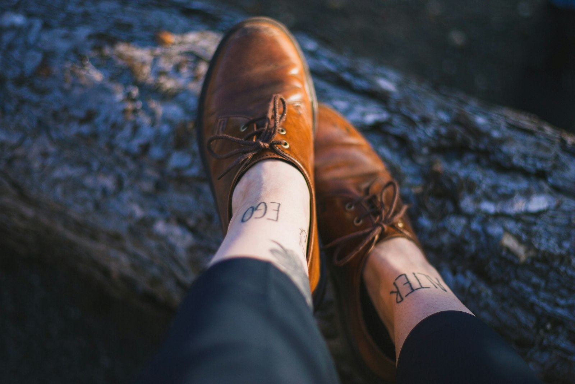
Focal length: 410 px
the text tattoo reading ego end-to-end length = 2.8 cm.
the brown leather shoe at [258, 114] width (real) = 11.7 cm.
the brown shoelace at [378, 225] observed depth = 38.9 cm.
